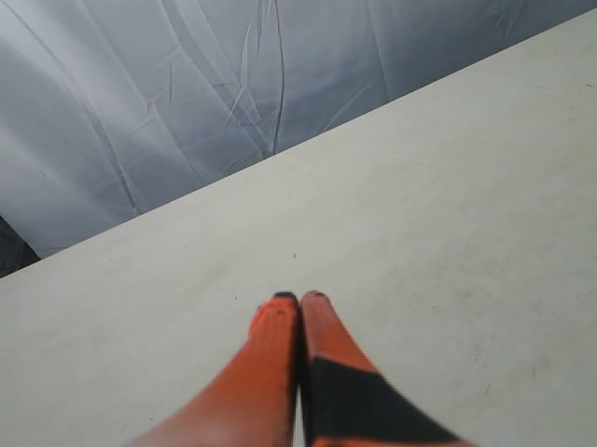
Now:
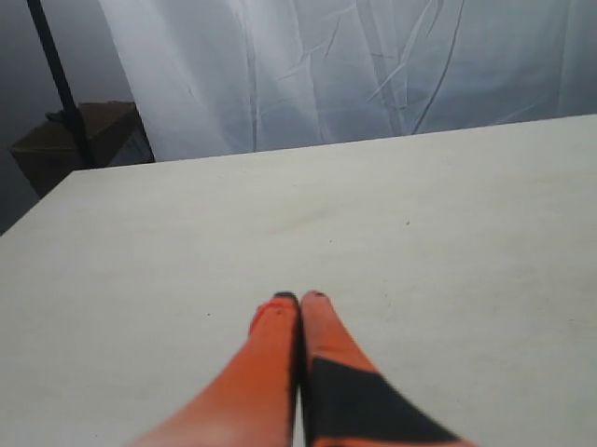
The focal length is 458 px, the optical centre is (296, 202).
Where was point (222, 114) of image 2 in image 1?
[87, 184]
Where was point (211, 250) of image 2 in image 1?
[129, 348]
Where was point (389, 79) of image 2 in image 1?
[237, 102]
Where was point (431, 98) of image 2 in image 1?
[280, 107]
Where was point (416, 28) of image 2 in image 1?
[245, 52]
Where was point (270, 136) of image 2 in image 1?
[143, 187]
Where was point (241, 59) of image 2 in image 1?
[86, 127]
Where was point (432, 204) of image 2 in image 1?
[309, 228]
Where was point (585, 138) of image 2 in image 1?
[411, 119]
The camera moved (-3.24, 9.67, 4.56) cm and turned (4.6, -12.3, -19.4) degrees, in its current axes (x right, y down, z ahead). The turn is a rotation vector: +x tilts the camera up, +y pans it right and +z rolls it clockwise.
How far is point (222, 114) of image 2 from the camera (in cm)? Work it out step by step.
In image 1: (87, 184)
Lens distortion: small
Corrected for the turn = (87, 184) rotated by (-4.6, 12.3, 19.4) degrees = (206, 172)
Shift in y = 172 - 114 = 58 px
Pixels from centre = 172 - 202 = -30 px
Depth = (focal length · move down - pixels from centre · move ahead) / shift = (458 · 9.67 - (-30) · 4.56) / 58 = (4428.86 - (-136.8)) / 58 = 4565.66 / 58 = 78.7 cm
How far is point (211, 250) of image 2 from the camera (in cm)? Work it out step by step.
In image 1: (129, 348)
Lens distortion: small
Corrected for the turn = (129, 348) rotated by (-4.6, 12.3, 19.4) degrees = (187, 332)
Shift in y = 332 - 250 = 82 px
Pixels from centre = 332 - 202 = 130 px
Depth = (focal length · move down - pixels from centre · move ahead) / shift = (458 · 9.67 - 130 · 4.56) / 82 = (4428.86 - 592.8) / 82 = 3836.06 / 82 = 46.8 cm
